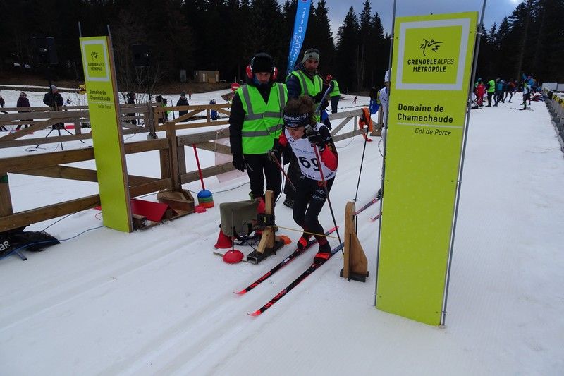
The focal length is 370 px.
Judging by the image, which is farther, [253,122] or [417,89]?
[253,122]

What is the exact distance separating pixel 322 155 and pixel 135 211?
117 inches

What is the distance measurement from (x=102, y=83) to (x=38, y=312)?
2625mm

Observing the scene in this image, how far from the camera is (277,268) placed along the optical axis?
3578mm

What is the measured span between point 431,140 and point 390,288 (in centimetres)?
114

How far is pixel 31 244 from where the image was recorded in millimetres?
3975

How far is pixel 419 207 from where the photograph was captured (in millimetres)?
2555

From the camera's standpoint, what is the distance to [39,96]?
3216 centimetres

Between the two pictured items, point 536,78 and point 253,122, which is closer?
point 253,122

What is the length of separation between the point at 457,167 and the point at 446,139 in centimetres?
19

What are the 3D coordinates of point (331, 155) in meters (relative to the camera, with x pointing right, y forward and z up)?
(0.43, 3.21, 0.28)

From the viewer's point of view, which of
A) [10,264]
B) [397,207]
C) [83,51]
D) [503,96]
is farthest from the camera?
[503,96]

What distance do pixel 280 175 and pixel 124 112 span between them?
32.5ft

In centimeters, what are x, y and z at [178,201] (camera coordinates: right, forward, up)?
(-147, 519, -19)

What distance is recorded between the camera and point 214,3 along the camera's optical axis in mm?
57000

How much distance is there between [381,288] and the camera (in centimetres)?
283

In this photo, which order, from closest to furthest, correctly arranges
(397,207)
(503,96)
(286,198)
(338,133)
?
(397,207) → (286,198) → (338,133) → (503,96)

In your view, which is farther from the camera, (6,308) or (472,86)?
(6,308)

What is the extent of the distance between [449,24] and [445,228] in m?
1.28

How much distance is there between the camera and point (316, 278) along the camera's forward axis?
3.41 meters

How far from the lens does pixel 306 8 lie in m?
10.6

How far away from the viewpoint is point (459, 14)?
7.06ft

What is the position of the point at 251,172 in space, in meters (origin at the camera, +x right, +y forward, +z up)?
(-0.37, 4.46, 0.19)
